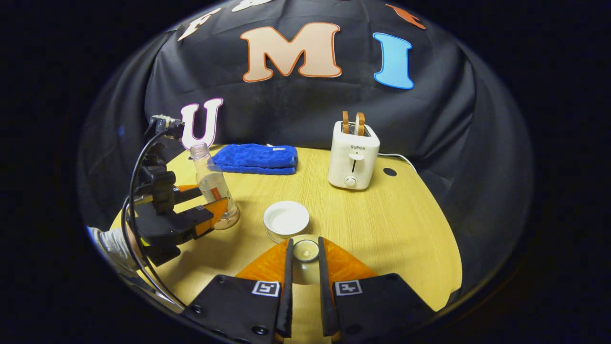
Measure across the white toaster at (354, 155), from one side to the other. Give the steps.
Physical span ≈ 12.2 cm
Opposite edges: (330, 153), (376, 158)
Span in pixels = √((376 − 330)² + (158 − 153)²) = 46 px
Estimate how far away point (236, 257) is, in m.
0.243
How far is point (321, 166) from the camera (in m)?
0.557
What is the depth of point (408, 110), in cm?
44.7
